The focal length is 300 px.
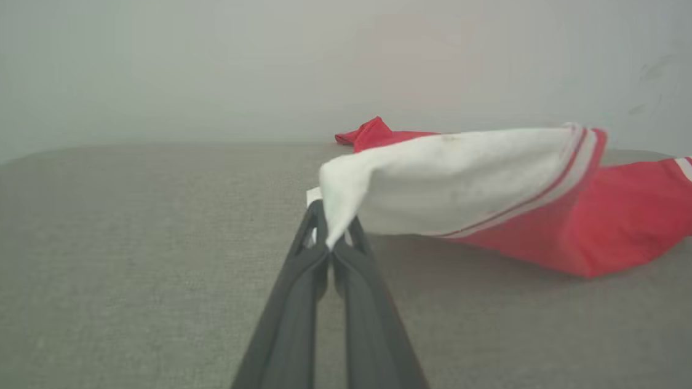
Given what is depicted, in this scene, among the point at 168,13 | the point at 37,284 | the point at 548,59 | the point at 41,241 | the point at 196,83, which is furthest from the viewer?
the point at 548,59

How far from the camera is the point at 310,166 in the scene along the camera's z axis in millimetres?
351

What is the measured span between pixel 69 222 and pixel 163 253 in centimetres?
10.2

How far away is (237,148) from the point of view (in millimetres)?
378

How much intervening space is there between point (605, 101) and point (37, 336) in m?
0.90

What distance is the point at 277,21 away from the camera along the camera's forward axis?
43.8cm

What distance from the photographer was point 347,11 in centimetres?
44.3

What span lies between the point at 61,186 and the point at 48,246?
9.5cm

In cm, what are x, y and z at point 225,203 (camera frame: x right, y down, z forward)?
(-11.5, 0.8, 28.3)

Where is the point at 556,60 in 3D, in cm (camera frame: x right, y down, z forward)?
(38.8, -24.8, 54.0)

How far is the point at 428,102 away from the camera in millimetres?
555

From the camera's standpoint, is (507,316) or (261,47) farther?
(261,47)

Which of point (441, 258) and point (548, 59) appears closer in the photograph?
point (441, 258)

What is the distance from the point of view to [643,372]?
0.642 feet

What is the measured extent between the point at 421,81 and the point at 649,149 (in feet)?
2.12

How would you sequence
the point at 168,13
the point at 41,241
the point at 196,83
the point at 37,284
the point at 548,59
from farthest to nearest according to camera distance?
the point at 548,59 → the point at 196,83 → the point at 168,13 → the point at 41,241 → the point at 37,284

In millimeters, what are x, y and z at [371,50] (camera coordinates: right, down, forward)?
(41, -237, 483)

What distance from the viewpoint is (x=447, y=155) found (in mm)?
116

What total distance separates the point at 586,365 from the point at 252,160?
1.151 ft

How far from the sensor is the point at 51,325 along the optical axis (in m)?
0.18

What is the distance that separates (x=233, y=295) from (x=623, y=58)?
30.69 inches

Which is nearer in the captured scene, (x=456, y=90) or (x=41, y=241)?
(x=41, y=241)

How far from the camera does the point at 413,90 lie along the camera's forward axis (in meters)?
0.54
